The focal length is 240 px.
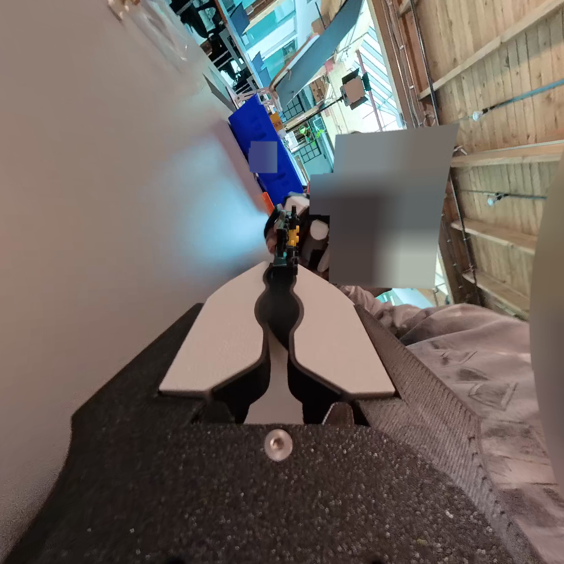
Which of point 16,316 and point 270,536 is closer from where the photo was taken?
point 270,536

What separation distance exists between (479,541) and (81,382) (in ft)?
0.432

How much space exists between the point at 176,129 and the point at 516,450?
1.534 ft

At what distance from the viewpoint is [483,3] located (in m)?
2.734

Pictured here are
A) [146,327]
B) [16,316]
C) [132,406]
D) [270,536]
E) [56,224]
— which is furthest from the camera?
[146,327]

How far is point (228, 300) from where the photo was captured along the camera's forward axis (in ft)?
0.314

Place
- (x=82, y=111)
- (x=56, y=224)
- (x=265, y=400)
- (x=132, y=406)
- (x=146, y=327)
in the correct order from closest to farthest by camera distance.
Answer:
1. (x=132, y=406)
2. (x=56, y=224)
3. (x=146, y=327)
4. (x=82, y=111)
5. (x=265, y=400)

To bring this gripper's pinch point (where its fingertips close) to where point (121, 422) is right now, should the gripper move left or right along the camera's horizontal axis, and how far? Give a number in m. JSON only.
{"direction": "left", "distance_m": 0.036}

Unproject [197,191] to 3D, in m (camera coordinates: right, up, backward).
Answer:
(-0.099, 0.107, -0.278)

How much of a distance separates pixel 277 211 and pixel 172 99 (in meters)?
0.223

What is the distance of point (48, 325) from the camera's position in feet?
0.318

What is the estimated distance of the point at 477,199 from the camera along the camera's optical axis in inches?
166.42

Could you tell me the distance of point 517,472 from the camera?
17.8 cm

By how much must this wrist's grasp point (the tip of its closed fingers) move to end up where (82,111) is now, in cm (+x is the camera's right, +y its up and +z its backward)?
(-13.5, 10.7, -1.8)

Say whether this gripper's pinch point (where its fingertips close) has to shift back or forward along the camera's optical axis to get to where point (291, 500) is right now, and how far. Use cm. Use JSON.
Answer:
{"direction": "back", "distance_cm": 10.2}

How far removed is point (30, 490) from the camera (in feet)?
0.247

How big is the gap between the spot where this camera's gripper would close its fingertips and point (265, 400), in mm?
153

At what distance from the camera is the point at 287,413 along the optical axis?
0.857 feet

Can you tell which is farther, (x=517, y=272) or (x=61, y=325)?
(x=517, y=272)

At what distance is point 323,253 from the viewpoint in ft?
0.781

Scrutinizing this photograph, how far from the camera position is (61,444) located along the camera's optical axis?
0.086 meters

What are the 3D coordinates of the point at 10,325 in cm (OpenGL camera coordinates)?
(-10.0, -1.6, -8.7)

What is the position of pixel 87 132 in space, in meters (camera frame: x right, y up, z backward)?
(-0.130, 0.100, -0.158)

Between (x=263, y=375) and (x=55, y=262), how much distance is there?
4.36 inches

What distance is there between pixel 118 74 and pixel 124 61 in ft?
0.129

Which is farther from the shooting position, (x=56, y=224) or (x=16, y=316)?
(x=56, y=224)

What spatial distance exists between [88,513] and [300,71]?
1.271 meters
